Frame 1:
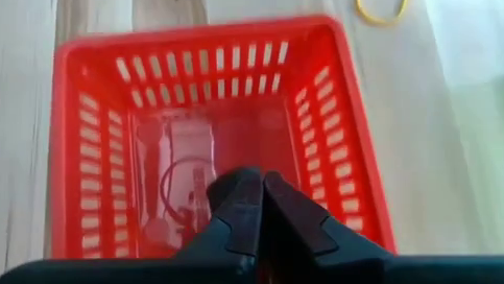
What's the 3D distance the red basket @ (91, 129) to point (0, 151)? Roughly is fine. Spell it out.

Seven centimetres

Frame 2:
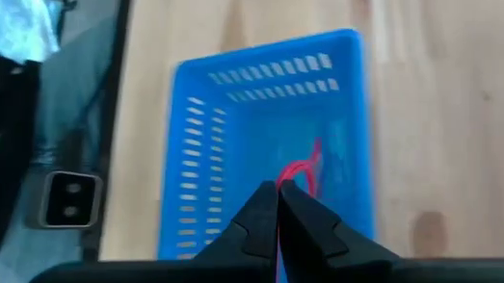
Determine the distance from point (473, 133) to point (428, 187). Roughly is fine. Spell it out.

Four centimetres

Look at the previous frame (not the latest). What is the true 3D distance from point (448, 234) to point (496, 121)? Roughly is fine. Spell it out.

Seven centimetres

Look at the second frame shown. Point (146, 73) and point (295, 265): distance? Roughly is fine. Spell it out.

Twenty-six centimetres

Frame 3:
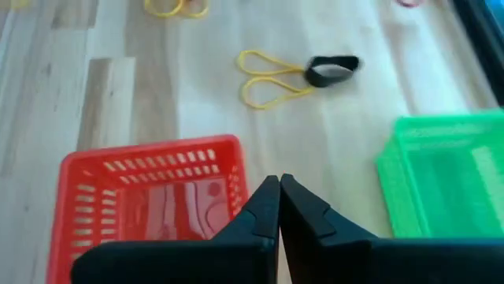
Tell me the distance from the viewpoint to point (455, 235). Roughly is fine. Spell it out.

Twenty-one centimetres

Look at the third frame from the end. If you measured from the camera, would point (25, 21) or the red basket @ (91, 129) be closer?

The red basket @ (91, 129)

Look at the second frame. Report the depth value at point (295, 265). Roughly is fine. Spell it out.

Eight centimetres

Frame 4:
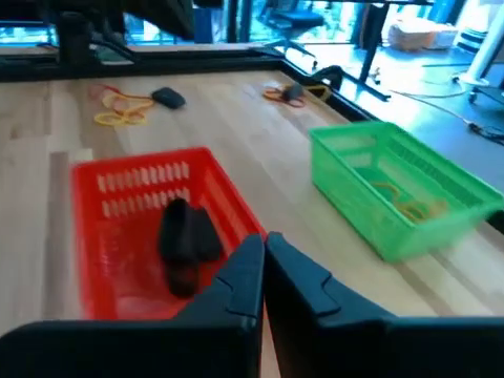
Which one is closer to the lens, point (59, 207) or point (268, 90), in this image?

Point (59, 207)

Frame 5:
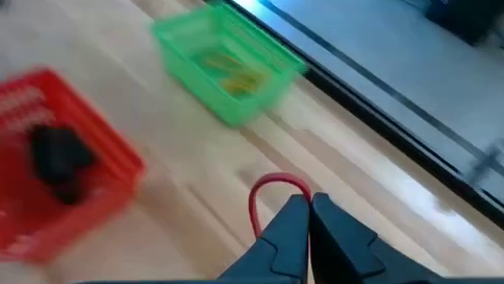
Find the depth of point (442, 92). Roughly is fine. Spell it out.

Two hundred one centimetres

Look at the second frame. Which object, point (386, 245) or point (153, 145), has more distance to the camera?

Point (153, 145)

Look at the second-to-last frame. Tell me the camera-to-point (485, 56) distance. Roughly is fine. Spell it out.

Three hundred fifty-two centimetres

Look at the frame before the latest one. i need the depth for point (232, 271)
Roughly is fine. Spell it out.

Eight centimetres

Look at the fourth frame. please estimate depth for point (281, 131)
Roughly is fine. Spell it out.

Forty-seven centimetres

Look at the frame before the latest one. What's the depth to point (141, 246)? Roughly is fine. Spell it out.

Twenty-seven centimetres

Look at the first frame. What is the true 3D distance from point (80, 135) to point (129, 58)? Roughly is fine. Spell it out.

Four centimetres

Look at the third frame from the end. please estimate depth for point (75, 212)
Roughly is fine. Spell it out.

Sixteen centimetres

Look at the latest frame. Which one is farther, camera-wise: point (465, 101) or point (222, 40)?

Point (465, 101)

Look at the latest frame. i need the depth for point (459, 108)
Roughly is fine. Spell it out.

One hundred ninety-four centimetres

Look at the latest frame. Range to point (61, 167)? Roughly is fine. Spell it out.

Twenty-nine centimetres

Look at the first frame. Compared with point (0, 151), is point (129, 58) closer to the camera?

Yes

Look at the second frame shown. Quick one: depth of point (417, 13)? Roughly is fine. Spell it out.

Twenty centimetres

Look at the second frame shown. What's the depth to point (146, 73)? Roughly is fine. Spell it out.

Twenty-nine centimetres

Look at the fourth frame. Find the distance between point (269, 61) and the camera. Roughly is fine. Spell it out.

Sixty-seven centimetres

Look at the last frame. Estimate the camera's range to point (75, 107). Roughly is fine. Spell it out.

Thirty-two centimetres

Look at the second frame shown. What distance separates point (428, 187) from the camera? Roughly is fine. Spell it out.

Eighteen centimetres

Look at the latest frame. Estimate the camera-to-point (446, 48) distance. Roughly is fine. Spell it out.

Two hundred thirty-five centimetres

